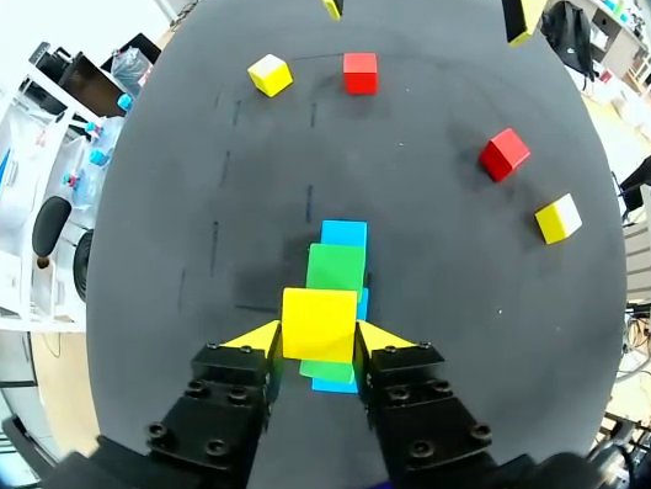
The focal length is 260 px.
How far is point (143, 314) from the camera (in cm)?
21.2
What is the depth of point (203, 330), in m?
0.198
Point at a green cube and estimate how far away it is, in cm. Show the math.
Pixel: (336, 266)
Opposite edges: (307, 267), (364, 273)
Size in pixels = √((364 - 307)² + (273 - 267)²) = 57 px
Real size ≈ 3.0 cm
Depth = focal length × real size / size in pixels = 260 × 3.0 / 57 = 13.7 cm
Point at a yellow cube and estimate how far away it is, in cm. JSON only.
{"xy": [271, 75], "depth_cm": 22.2}
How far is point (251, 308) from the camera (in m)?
0.196
